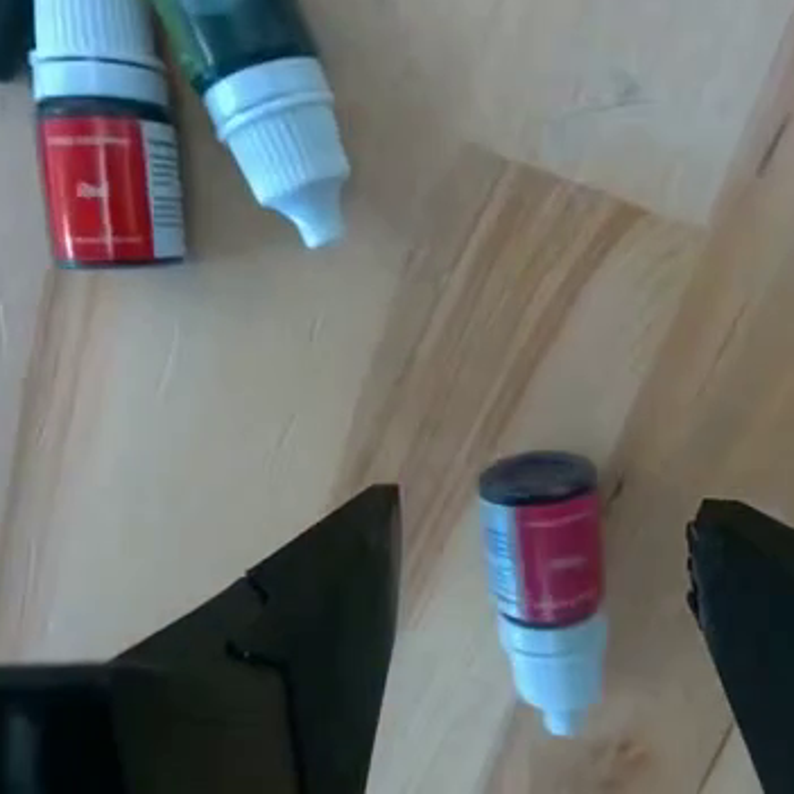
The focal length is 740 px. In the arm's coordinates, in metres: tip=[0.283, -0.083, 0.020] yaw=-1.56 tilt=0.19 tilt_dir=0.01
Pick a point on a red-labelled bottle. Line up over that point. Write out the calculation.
Red-labelled bottle: at (544, 573)
Spot straight below the gripper: (550, 511)
Error right in the image ~ -0.001 m
Error up in the image ~ -0.011 m
Image right, in the arm's axes = (cos(yaw), sin(yaw)) = (cos(-1.56), sin(-1.56)) = (0.011, -1.000)
Image up, in the arm's axes = (-sin(yaw), cos(yaw)) = (1.000, 0.011)
Move = error right * image right + error up * image up = -0.001 * (0.011, -1.000) + (-0.011) * (1.000, 0.011) = (-0.011, 0.001) m
Target = tip + move = (0.283, -0.083) + (-0.011, 0.001) = (0.272, -0.082) m
Length of the move = sqrt((-0.011)**2 + 0.001**2) = 0.011 m
Lined up already (within 0.02 m)? 0.011 < 0.02, so yes
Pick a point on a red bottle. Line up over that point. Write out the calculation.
Red bottle: at (107, 164)
Spot straight below the gripper: (550, 511)
Error right in the image ~ -0.063 m
Error up in the image ~ 0.053 m
Image right, in the arm's axes = (cos(yaw), sin(yaw)) = (cos(-1.56), sin(-1.56)) = (0.011, -1.000)
Image up, in the arm's axes = (-sin(yaw), cos(yaw)) = (1.000, 0.011)
Move = error right * image right + error up * image up = -0.063 * (0.011, -1.000) + 0.053 * (1.000, 0.011) = (0.052, 0.064) m
Target = tip + move = (0.283, -0.083) + (0.052, 0.064) = (0.335, -0.019) m
Length of the move = sqrt(0.052**2 + 0.064**2) = 0.082 m
Lined up already (within 0.02 m)? 0.082 >= 0.02, so no
